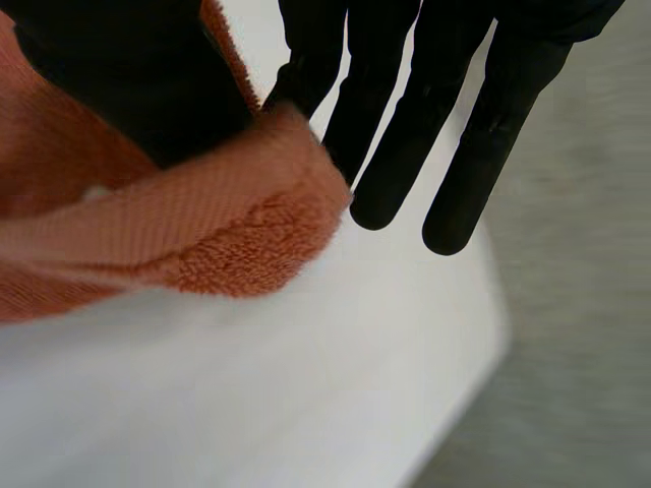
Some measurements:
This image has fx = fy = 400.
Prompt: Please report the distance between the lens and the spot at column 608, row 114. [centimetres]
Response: It's 49.0 centimetres away.

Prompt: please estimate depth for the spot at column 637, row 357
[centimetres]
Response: Roughly 53.3 centimetres from the viewpoint.

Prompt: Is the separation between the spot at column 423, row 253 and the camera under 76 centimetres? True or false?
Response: true

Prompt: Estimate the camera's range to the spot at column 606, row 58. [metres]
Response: 0.479 metres, roughly.

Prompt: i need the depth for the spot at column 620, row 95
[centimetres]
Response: The depth is 47.8 centimetres.

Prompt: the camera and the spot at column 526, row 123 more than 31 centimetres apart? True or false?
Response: true

